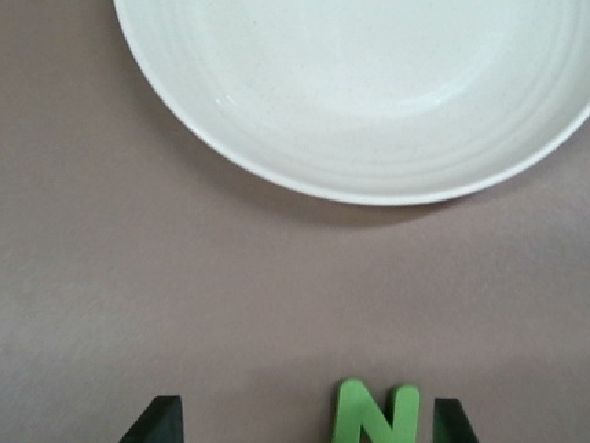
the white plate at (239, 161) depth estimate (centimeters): 18.4
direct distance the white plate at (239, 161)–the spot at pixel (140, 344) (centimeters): 7.8
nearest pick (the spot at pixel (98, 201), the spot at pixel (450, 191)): spot at pixel (450, 191)
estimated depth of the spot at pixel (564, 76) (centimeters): 19.7
